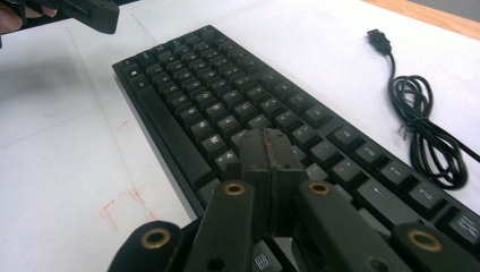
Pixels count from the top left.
Jaw opening for the spacebar (inches)?
Answer: 0.7 inches
In this image, which is closer: the keyboard or the spacebar?
A. the keyboard
B. the spacebar
Answer: B. the spacebar
